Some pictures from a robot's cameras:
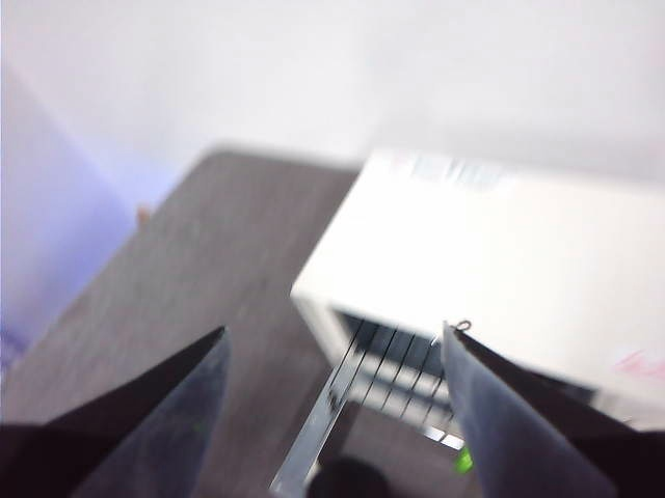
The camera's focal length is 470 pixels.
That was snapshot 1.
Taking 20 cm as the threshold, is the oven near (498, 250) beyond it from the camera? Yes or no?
yes
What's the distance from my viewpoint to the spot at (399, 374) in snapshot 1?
56.7 cm
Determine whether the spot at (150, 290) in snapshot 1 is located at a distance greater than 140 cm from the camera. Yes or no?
no
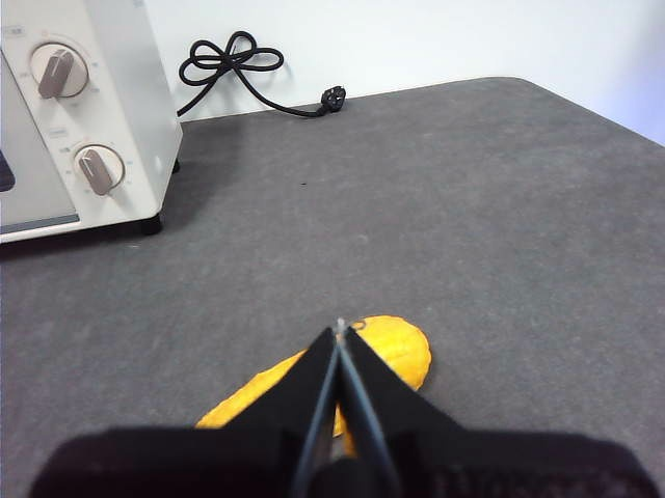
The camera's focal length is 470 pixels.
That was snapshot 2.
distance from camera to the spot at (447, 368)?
27.7 cm
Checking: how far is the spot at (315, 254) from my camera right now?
38.8 cm
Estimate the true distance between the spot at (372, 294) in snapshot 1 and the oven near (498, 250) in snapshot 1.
12.7 cm
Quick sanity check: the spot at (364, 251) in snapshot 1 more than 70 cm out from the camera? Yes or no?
no
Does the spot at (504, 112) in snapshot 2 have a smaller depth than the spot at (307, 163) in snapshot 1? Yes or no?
yes
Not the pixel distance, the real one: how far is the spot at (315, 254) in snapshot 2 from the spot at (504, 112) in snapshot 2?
39.3 cm
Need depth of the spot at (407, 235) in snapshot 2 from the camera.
40.1 cm
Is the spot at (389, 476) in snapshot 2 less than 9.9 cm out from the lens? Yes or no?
yes
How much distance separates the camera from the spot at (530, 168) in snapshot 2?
48.6 cm
